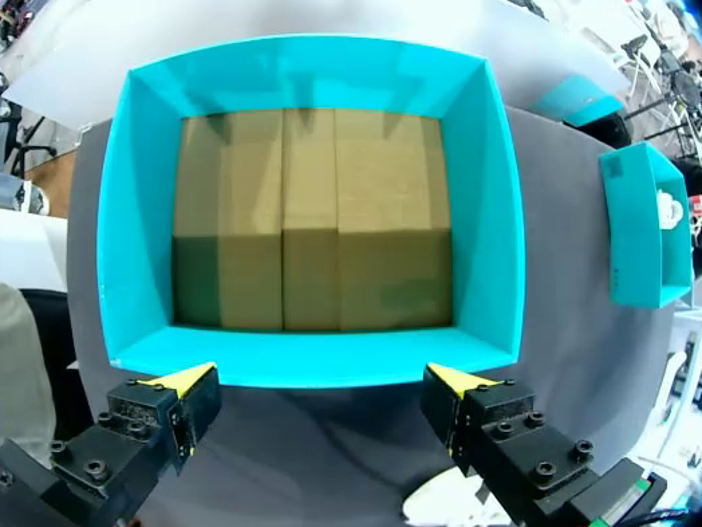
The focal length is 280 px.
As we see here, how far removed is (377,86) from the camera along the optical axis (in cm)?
28.0

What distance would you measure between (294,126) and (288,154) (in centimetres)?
3.9

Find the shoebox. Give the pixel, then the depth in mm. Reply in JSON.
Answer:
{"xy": [311, 356], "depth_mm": 247}

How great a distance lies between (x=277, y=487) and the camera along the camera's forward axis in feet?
1.090

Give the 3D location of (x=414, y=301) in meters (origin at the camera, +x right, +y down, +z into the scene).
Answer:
(0.078, 0.046, 0.341)

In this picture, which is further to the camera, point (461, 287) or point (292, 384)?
point (461, 287)

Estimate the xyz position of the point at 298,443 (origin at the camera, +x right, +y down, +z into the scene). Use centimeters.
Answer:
(-6.8, 25.2, 33.5)

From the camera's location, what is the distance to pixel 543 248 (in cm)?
37.3

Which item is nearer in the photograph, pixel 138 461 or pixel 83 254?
pixel 138 461

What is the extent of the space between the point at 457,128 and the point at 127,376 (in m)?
0.572

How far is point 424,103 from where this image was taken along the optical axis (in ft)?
1.018

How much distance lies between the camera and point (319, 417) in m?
0.338

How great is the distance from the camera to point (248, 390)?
12.87 inches

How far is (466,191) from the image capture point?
0.981 ft

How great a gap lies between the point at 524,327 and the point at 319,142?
0.396m

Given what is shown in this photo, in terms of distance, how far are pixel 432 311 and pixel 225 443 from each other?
0.345m

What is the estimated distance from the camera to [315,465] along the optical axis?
1.110ft

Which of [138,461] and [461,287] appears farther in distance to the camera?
[461,287]
